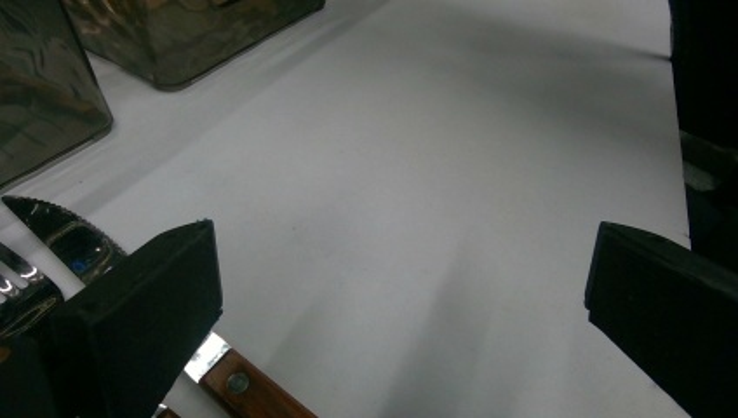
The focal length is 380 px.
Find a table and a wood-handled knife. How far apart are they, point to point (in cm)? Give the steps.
Table: at (418, 157), depth ≈ 19.3 cm
Wood-handled knife: at (244, 389), depth ≈ 10.8 cm
Difference in the image plane ≈ 9.9 cm
Depth difference = 19.3 − 10.8 = 8.5 cm
Straight-line distance = √(difference in the image plane² + depth difference²) = √(9.9² + 8.5²) = 13.0 cm
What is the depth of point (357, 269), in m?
0.15
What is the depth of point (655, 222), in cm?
19.3
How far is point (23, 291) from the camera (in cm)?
11.9
